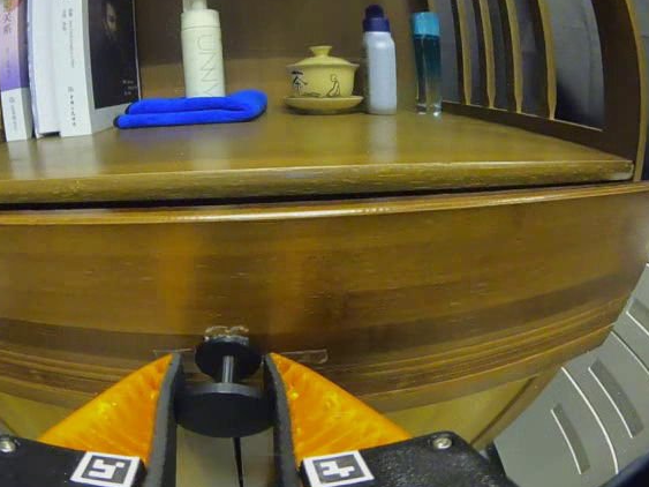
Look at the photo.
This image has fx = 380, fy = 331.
The point at (253, 109) lies at roughly 0.322 m from the camera.
The point at (308, 398) sits 0.111 m from the camera.
The point at (255, 246) lies at roughly 0.126 m from the camera.
Looking through the camera, the point at (28, 98) is about 0.266 m away.
Seen from the camera, the point at (47, 359) lies at a depth of 0.134 m.
The point at (440, 139) is at a depth of 0.233 m.
Measured in 3D, the distance from the point at (255, 246) to the point at (28, 98) is 0.345 m.
The distance from the point at (440, 139) to the point at (308, 398) is 0.196 m.
